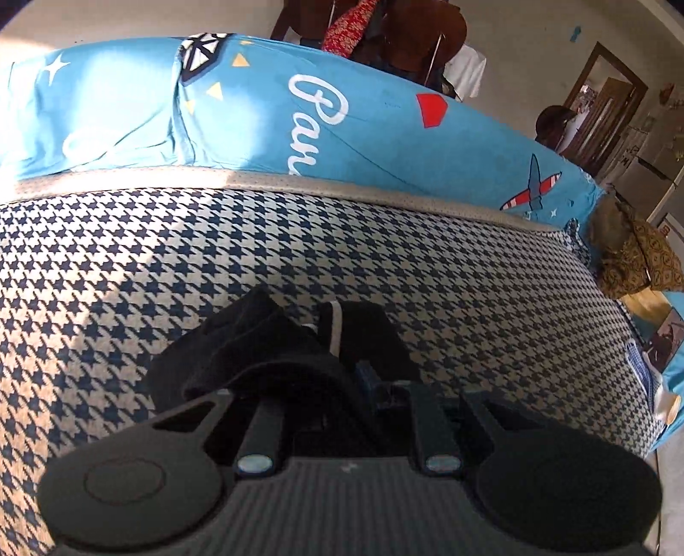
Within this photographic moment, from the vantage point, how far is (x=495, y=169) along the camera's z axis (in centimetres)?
49.9

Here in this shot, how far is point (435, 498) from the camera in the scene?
0.157 ft

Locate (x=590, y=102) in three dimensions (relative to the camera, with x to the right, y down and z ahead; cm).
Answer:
(313.3, -250.9, 263.6)

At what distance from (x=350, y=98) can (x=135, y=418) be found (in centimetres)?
41.4

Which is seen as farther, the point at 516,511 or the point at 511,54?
the point at 511,54

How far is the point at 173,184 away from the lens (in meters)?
0.314

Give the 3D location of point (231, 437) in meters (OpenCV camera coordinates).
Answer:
(-0.030, 0.036, 0.072)

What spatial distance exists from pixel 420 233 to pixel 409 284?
0.103 meters

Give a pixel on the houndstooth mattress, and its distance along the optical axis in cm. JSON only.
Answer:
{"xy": [470, 278], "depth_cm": 39.1}

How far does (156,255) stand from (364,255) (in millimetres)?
214

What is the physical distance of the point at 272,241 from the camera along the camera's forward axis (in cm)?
31.1

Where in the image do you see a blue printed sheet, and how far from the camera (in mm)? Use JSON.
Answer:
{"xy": [364, 120], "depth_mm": 378}

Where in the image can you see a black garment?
(265,342)

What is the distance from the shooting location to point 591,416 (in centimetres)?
30.3

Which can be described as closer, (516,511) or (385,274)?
(516,511)

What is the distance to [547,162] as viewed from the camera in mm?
534

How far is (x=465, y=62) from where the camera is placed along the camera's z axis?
3.797 feet

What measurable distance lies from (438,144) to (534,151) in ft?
0.819

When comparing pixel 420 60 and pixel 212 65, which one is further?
pixel 420 60

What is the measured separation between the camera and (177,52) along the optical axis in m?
0.246
